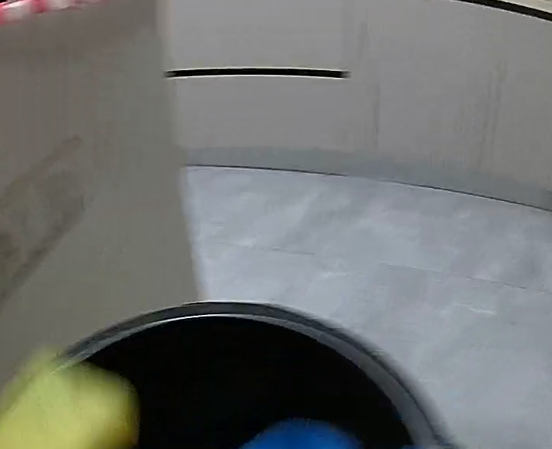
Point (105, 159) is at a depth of 52.5 cm.
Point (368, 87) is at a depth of 163.4 cm.
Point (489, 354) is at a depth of 108.0 cm.
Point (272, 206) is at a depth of 168.9 cm.
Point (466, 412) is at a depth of 93.9 cm.
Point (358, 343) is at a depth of 25.3 cm.
